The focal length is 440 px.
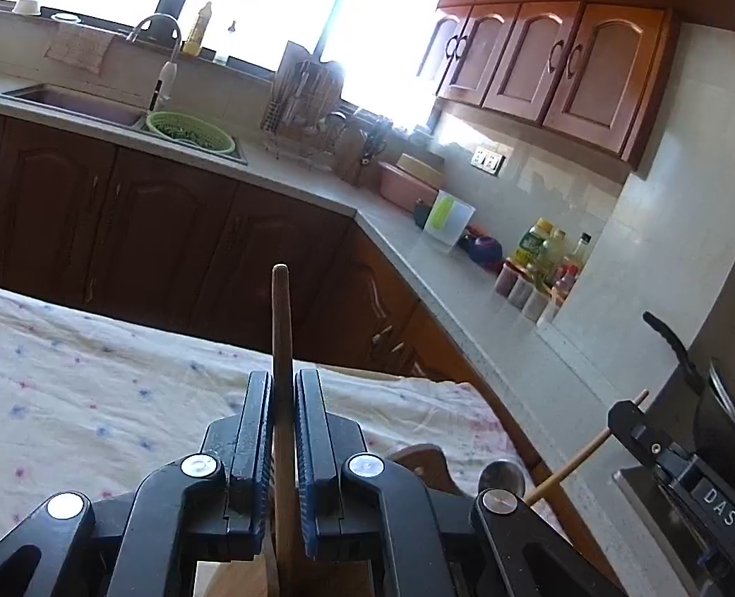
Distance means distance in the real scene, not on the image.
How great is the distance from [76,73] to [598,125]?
168.3cm

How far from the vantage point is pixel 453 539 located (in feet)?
0.24

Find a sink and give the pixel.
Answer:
(74, 102)

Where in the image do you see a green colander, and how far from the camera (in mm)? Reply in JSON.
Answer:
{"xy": [190, 130], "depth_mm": 1215}

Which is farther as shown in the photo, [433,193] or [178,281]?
[433,193]

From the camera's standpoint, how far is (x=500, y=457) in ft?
1.88

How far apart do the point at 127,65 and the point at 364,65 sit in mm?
1018

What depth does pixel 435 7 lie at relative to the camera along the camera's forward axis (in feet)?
5.21

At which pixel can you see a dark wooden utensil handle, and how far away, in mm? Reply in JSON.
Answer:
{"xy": [280, 317], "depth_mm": 137}

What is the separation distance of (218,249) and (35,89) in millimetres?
852

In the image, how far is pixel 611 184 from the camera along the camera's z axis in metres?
1.12

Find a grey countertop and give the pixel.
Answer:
[455, 275]

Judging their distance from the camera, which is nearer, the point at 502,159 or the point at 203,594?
the point at 203,594

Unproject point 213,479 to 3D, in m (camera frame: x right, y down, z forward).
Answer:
(-0.028, 0.035, 0.075)

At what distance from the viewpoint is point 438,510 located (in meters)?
0.08

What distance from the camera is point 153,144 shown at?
0.98 meters

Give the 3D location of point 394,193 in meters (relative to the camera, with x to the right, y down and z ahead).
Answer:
(0.110, -0.398, 1.647)

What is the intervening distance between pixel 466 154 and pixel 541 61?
0.72 meters

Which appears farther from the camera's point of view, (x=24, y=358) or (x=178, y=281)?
(x=178, y=281)

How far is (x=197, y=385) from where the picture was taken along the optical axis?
41.6 cm

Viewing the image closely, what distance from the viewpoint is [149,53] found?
49.39 inches
